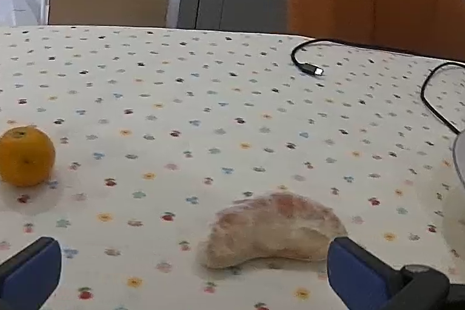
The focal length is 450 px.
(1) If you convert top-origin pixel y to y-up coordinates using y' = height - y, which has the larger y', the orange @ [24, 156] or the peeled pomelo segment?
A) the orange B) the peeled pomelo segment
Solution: A)
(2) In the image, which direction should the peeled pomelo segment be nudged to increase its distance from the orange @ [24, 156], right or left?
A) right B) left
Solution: A)
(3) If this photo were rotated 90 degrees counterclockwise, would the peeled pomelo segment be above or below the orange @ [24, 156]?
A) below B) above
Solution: B)
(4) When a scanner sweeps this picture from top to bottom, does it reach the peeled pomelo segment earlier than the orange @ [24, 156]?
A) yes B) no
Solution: B)
